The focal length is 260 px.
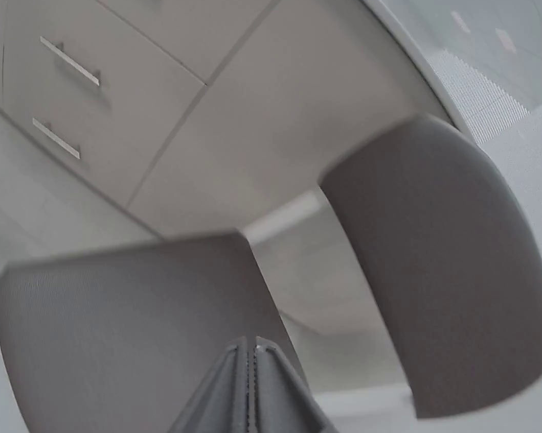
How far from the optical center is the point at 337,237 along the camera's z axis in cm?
53.1

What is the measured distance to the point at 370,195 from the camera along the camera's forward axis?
0.32m

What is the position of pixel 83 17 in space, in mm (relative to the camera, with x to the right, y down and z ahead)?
(-283, -304, 279)

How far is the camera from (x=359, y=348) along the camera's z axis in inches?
31.30

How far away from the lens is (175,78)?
0.34m

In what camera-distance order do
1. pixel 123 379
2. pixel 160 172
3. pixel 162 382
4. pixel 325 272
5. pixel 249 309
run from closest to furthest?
pixel 123 379, pixel 162 382, pixel 249 309, pixel 160 172, pixel 325 272

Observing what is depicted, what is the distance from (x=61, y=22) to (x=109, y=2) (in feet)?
0.38

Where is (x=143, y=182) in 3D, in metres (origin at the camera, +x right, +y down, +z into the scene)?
(-0.271, -0.073, 0.525)

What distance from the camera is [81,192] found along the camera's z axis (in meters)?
0.68

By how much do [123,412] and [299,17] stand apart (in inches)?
18.88

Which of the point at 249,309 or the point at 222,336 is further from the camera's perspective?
the point at 249,309

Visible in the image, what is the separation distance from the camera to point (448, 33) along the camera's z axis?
20.72 inches

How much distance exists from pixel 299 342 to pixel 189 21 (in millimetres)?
1061

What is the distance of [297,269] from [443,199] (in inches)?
16.45

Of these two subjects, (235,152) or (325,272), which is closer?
(235,152)

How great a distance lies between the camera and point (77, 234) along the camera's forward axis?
0.63m

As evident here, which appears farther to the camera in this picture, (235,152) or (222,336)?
(235,152)

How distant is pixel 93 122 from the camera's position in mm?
430

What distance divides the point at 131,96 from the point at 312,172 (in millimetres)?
328

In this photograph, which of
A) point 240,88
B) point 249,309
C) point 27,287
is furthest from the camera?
point 249,309

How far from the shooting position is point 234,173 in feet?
1.51

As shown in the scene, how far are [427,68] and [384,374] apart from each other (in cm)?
76.7

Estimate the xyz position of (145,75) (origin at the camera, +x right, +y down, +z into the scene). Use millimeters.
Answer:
(-189, -216, 346)
